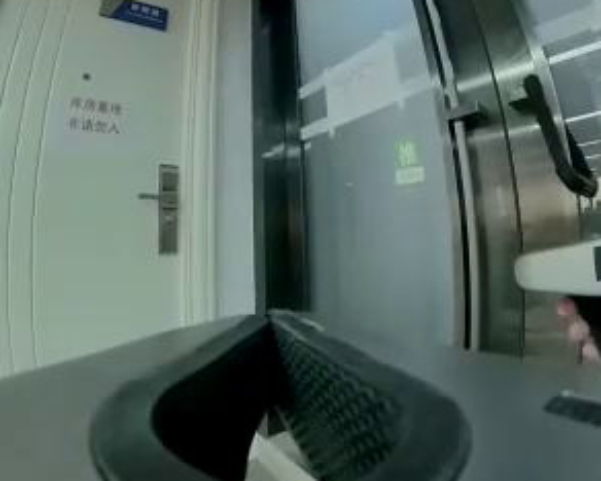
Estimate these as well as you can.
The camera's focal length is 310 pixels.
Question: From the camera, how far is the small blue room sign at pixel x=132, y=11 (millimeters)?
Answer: 908 mm.

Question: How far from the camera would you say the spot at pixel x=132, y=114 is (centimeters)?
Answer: 97.0 cm.

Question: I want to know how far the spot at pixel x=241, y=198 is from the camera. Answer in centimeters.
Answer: 124.0 cm.

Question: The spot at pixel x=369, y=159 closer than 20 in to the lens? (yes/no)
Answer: No.

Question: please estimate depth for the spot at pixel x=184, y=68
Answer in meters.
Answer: 1.076 m.

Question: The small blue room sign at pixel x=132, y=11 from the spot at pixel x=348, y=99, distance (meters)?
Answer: 0.951 m.

